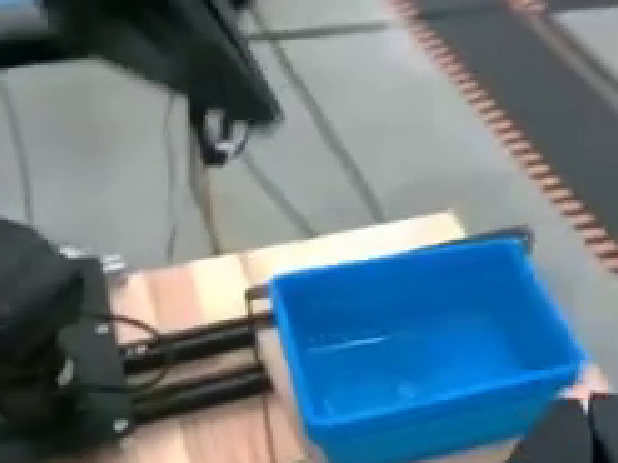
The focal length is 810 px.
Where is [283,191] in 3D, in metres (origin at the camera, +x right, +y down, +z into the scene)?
(-0.054, -0.105, 2.292)

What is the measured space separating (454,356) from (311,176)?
1.848m

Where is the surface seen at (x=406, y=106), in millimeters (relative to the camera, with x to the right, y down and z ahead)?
(325, -405, 2684)

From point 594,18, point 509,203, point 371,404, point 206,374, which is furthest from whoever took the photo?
point 594,18

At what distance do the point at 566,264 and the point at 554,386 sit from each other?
1725 mm

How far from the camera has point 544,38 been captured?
3.055 metres

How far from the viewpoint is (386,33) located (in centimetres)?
307.2

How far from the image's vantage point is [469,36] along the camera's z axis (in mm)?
3069

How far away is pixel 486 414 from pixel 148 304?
426 mm

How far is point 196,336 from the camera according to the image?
738 mm

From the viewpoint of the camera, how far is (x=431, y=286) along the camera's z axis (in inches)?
20.53

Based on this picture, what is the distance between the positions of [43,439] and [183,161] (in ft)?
5.578

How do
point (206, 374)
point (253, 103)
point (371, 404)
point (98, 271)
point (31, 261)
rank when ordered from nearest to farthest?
point (253, 103)
point (371, 404)
point (31, 261)
point (206, 374)
point (98, 271)

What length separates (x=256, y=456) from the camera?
65.4cm

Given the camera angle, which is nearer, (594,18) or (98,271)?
(98,271)

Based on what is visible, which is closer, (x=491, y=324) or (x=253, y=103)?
(x=253, y=103)

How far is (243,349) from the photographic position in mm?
734

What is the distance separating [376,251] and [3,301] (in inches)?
14.85

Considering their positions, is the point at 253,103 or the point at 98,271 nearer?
the point at 253,103

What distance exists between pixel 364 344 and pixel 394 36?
2664 mm

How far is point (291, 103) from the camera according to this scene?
8.764ft

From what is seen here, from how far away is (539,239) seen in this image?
2.160 m

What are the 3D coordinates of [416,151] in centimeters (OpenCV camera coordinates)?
(33.1, -24.1, 248.2)
